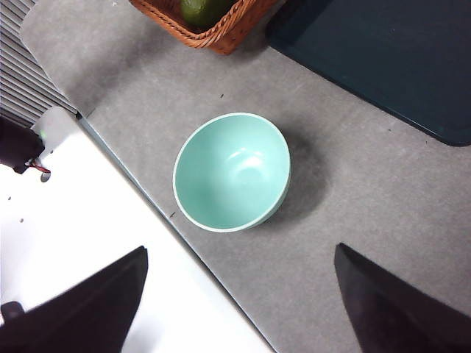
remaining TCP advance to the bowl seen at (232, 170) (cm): 24.3
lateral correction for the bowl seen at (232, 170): left
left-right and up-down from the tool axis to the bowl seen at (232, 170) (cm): 1.1 to the left; 5.7 down
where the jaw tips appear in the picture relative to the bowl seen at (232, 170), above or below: below
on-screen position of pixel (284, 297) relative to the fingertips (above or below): below
